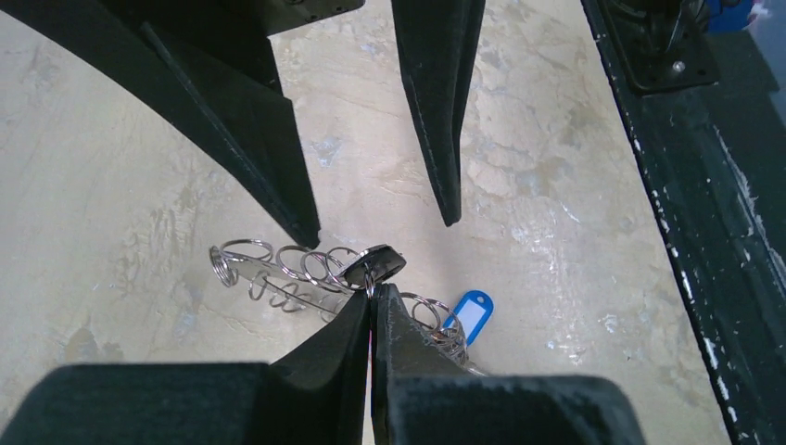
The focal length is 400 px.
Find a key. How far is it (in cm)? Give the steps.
Position in the image: (380, 261)
Endpoints: (348, 283), (396, 251)
Apparent size = √((396 − 348)² + (283 − 251)²) = 58 px
True size ≈ 2.2 cm
Distance from the camera = focal length × true size / apparent size = 400 × 2.2 / 58 = 15.2 cm
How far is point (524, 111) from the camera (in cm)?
33.6
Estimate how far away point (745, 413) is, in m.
0.25
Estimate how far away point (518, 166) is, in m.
0.32
